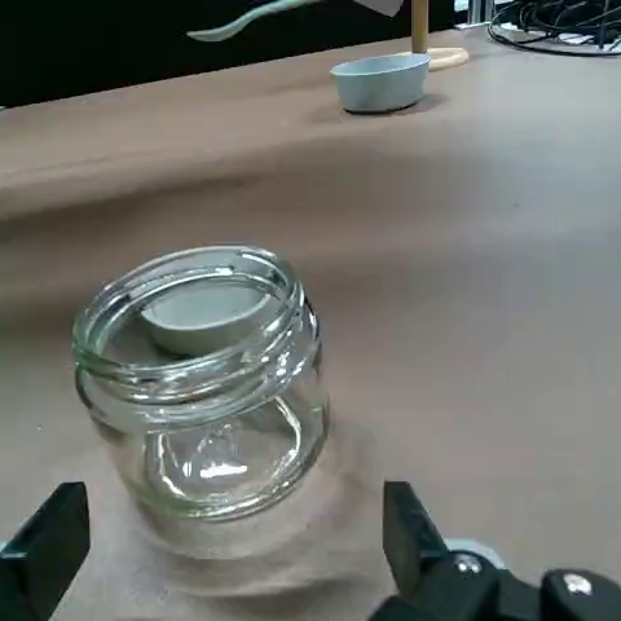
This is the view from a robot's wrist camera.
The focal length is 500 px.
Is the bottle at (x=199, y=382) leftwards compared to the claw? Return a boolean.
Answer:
true
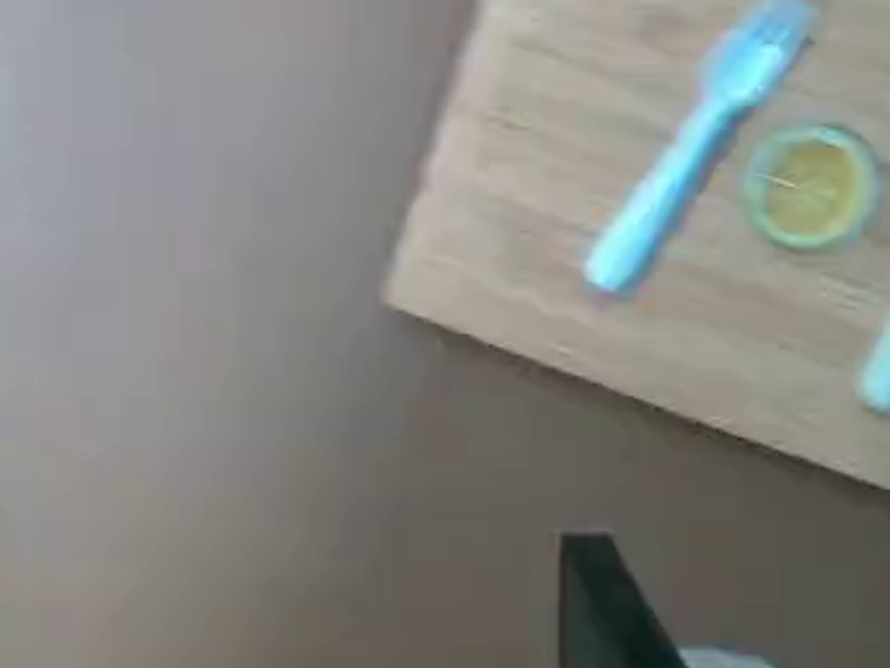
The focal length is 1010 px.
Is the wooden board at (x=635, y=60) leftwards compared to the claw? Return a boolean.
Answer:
false
